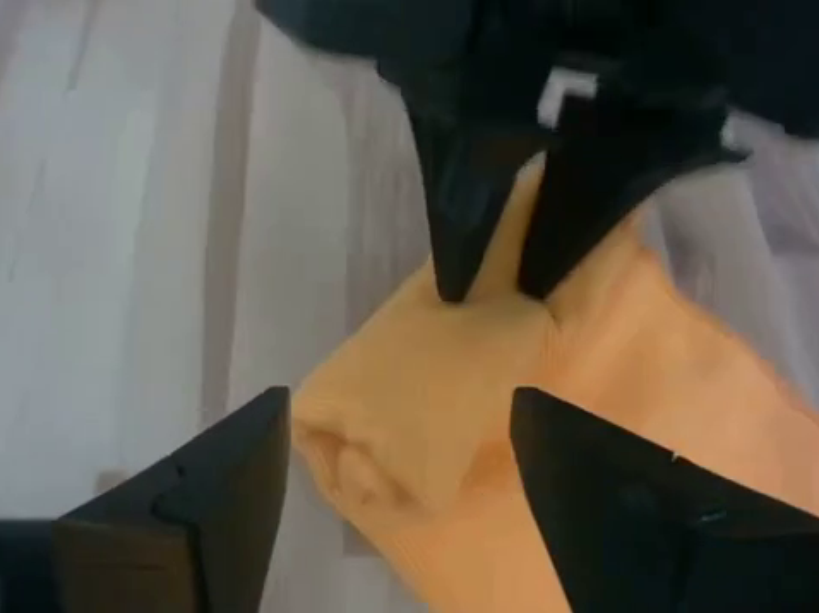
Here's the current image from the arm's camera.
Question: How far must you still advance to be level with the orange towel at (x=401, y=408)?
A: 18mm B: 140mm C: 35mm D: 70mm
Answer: D

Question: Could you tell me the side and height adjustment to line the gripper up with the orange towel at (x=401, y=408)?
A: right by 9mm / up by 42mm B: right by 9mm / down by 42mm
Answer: B

